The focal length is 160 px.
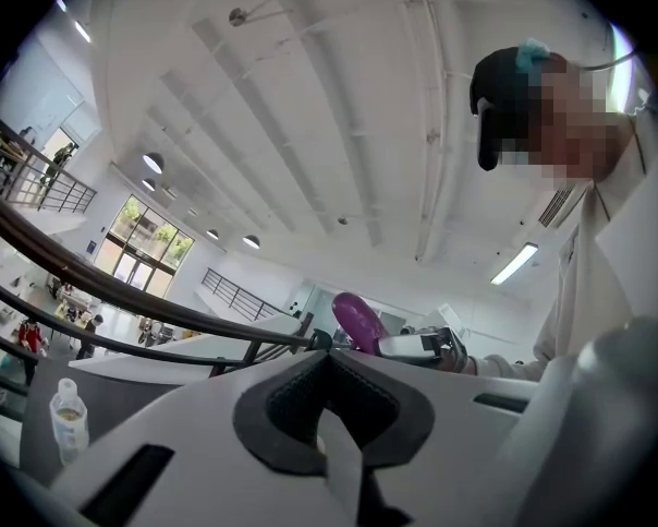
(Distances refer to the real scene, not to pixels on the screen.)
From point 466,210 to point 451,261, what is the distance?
4.698 feet

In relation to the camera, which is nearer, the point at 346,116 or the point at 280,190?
the point at 346,116

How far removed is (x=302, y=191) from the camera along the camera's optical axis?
3.409 m

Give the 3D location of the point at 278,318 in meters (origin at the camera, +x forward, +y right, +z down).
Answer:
(3.002, -0.978, 1.049)

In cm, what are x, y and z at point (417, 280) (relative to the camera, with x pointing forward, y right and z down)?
(342.7, 199.4, 38.3)

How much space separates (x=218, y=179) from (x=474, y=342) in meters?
7.406

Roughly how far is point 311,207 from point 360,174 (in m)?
1.631

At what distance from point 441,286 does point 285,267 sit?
4204mm

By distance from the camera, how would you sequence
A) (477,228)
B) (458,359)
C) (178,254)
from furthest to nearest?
(178,254) > (477,228) > (458,359)

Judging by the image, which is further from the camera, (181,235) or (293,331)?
(181,235)

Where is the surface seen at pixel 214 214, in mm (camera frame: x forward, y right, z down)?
(5403, -4350, -1893)

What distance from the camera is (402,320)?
4.451m

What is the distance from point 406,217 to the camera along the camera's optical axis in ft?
9.677

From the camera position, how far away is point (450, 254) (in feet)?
9.840

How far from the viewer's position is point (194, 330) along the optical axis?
0.541 metres

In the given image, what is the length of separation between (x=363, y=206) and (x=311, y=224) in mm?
2021

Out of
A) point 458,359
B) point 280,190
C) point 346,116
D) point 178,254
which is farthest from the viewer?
point 178,254

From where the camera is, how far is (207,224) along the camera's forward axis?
5302mm

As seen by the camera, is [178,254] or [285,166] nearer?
[285,166]

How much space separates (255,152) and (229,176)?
1327 mm

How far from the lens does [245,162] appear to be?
331.1 cm

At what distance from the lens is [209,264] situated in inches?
229.07

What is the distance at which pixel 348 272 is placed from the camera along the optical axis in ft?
13.635
